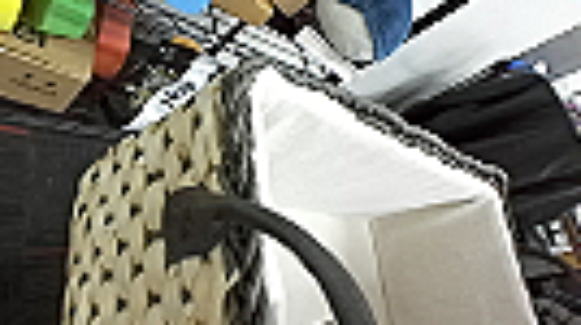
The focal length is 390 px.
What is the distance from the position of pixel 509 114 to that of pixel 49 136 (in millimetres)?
1497

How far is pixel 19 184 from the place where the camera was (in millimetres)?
872

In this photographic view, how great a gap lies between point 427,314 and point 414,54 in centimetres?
135.7

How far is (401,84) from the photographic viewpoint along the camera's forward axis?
1.820 metres

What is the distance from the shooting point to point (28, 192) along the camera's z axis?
0.877m

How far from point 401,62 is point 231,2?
111.3cm

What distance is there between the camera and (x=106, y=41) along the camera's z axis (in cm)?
83.6

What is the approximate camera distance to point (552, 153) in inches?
52.10

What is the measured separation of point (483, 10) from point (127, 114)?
127.6 cm

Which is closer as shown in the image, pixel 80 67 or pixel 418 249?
pixel 418 249

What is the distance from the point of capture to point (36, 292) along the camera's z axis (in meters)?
0.816

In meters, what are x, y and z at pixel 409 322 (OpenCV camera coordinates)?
(0.141, 0.191, 0.463)

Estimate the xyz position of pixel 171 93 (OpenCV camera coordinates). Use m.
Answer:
(-0.263, -0.152, 0.849)

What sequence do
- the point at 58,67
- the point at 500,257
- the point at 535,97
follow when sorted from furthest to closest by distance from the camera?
the point at 535,97 → the point at 58,67 → the point at 500,257

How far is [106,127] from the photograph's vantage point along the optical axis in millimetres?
862

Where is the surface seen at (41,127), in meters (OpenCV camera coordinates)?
(-0.528, -0.074, 0.799)

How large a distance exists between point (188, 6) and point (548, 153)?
1.264m

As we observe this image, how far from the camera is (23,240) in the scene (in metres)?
0.835

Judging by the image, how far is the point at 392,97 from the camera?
1.917m

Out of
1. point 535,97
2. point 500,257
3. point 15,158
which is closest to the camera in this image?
point 500,257

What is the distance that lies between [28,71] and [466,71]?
1.724 metres

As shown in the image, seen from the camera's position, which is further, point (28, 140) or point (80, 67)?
point (28, 140)
